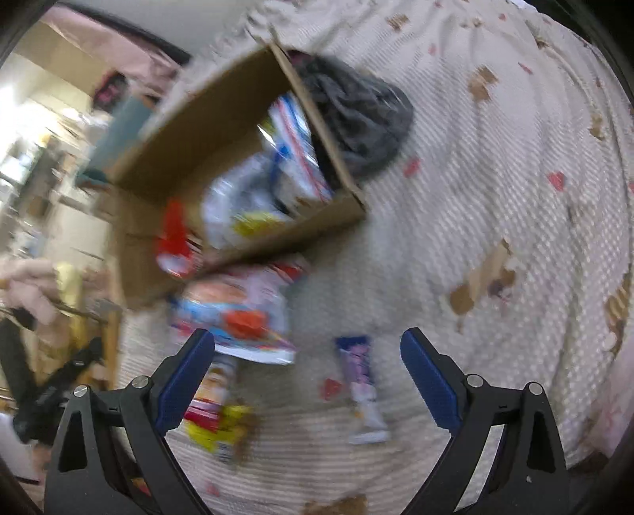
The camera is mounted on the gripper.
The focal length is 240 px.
Would pixel 190,69 be farther from the viewpoint than pixel 443,76? (Y/N) Answer: Y
What's the camera depth reading for pixel 331,81, in cm? Answer: 23.7 centimetres
how far apart pixel 357,242 and pixel 443,76
In cm, please. Answer: 23.9 centimetres
how far past pixel 369,432 is pixel 258,435, depth-wise
In cm, please. Answer: 4.4 centimetres
Pixel 305,237 — depth, in cm? Answer: 20.8 centimetres
What depth would a depth sensor at the camera report for pixel 357,242, in cm? Answer: 21.3 centimetres
